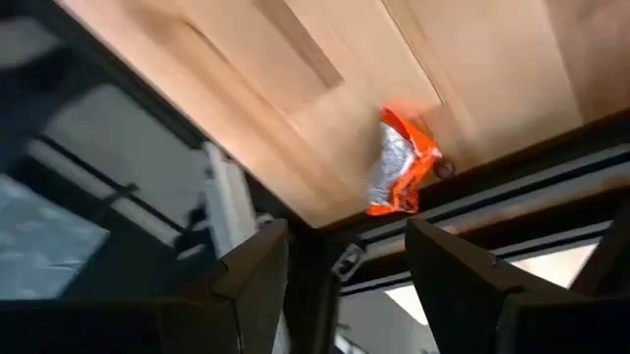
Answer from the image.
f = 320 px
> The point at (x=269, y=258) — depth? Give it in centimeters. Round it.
It's about 8 cm away.
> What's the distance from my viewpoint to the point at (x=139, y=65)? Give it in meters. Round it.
About 0.18 m from the camera.
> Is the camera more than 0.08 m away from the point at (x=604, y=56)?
yes
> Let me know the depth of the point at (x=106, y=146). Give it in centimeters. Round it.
Somewhere near 23 cm.
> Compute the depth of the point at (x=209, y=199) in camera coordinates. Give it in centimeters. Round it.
It's 21 cm away.
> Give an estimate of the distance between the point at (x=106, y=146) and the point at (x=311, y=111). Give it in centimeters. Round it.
~16 cm
